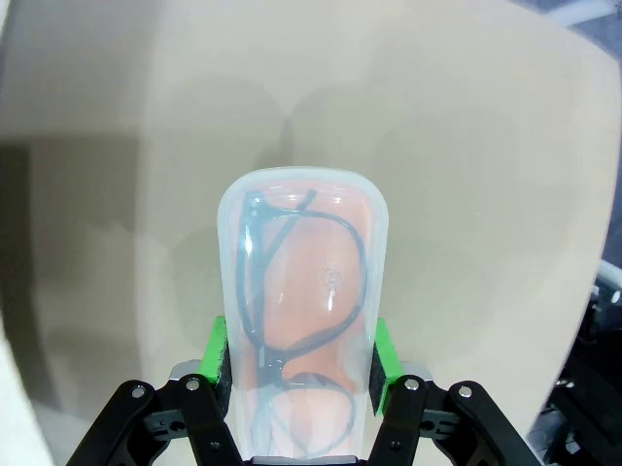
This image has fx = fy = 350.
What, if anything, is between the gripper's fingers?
A translucent glasses case
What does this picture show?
A black and green gripper has a translucent pinkish case with a pair of glasses inside it between its fingers, above a plain beige surface.
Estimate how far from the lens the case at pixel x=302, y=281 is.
4.9 in
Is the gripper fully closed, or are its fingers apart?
Partly open, fingers apart
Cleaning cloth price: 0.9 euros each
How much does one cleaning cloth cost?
0.9 euros
